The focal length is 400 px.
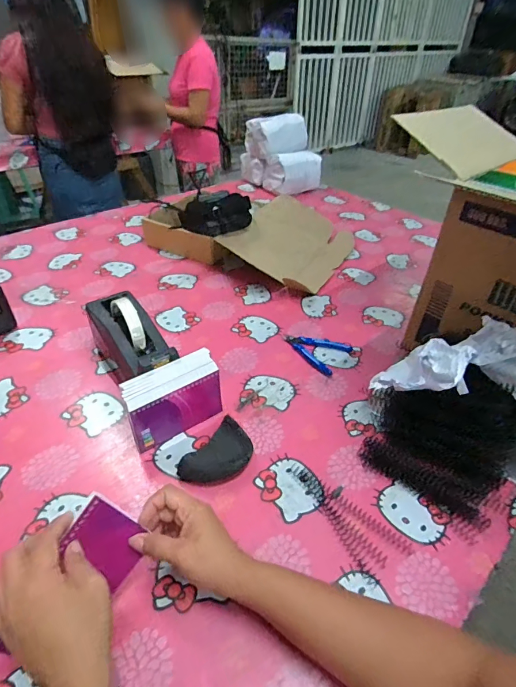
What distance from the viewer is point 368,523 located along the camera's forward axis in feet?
1.521

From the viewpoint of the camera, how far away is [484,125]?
74.9 centimetres

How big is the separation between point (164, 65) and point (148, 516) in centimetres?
273.1

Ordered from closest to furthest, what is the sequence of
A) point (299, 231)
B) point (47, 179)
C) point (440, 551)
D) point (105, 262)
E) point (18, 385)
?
point (440, 551) < point (18, 385) < point (105, 262) < point (299, 231) < point (47, 179)

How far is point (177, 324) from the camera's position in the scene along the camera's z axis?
75.7 cm

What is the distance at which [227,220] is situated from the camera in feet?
3.059

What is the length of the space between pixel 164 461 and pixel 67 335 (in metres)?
0.343

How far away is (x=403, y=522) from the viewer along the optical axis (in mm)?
476

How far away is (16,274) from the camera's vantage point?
889 millimetres

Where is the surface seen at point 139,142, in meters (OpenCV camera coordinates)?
(-0.626, -1.061, 2.103)

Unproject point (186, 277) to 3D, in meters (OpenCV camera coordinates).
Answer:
(-0.161, -0.149, 0.892)

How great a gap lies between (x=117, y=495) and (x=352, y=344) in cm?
46.8

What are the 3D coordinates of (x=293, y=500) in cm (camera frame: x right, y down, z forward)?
(4.4, 19.4, 48.9)

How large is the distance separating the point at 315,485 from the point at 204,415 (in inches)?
7.02

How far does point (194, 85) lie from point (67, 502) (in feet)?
6.238

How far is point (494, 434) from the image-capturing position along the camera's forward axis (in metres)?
0.527

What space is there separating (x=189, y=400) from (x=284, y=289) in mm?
406

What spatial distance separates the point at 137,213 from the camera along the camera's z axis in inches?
46.64

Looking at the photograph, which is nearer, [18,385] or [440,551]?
[440,551]

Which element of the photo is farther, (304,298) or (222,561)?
(304,298)

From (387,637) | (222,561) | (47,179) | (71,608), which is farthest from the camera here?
(47,179)

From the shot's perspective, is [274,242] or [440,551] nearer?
[440,551]

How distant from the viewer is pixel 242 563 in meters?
0.376
